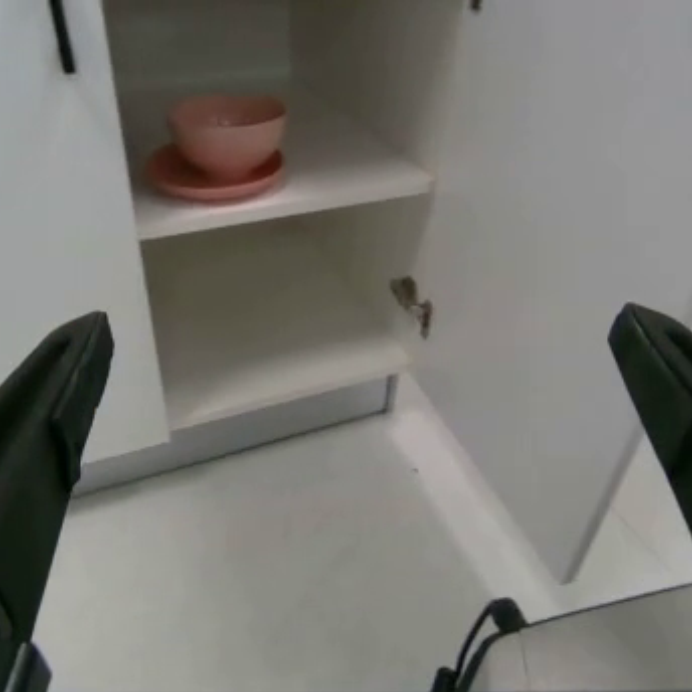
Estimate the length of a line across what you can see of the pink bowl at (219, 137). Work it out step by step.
Physical size ≈ 12.2 cm
Edges: (174, 137), (280, 137)
Apparent size = 280 - 174 = 106 px
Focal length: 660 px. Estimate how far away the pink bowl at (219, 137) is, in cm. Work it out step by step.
Distance = focal length · physical size / apparent size = 660 · 12.2 / 106 = 76.0 cm
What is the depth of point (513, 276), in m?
0.75
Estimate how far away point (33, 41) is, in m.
0.55
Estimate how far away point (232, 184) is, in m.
0.76
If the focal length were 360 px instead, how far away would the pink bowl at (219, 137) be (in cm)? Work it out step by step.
Distance = focal length · physical size / apparent size = 360 · 12.2 / 106 = 41.4 cm
